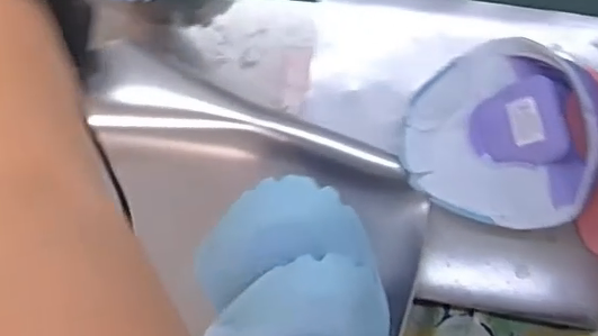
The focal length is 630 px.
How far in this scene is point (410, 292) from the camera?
518 mm

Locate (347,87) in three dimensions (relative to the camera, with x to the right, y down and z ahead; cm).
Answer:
(4.2, -7.0, 53.0)

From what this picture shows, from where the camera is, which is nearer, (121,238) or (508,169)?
(121,238)

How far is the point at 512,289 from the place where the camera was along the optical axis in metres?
0.518

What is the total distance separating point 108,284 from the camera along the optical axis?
1.060 ft

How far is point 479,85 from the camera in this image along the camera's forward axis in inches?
19.21

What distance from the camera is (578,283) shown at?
0.505 meters

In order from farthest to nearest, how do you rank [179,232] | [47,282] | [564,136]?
1. [179,232]
2. [564,136]
3. [47,282]

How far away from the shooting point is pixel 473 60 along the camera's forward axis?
0.483 meters

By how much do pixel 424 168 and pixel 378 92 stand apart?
2.90 inches

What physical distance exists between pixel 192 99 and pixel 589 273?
0.352 m

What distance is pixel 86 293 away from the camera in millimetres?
316

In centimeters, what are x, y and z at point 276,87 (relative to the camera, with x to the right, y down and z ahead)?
(-1.8, -7.1, 54.3)

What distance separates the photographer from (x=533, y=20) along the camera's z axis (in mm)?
487

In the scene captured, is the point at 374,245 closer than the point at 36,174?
No

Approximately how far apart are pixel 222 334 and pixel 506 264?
232 mm

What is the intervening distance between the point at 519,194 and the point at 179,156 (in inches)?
10.36

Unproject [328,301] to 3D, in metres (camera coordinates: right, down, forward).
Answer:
(0.023, 0.096, 0.468)

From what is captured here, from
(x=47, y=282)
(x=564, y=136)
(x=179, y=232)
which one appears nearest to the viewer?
(x=47, y=282)

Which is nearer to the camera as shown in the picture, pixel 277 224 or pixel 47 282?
pixel 47 282

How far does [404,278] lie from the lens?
52.3cm

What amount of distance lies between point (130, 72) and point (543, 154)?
1.074ft

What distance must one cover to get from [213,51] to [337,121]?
0.127 m
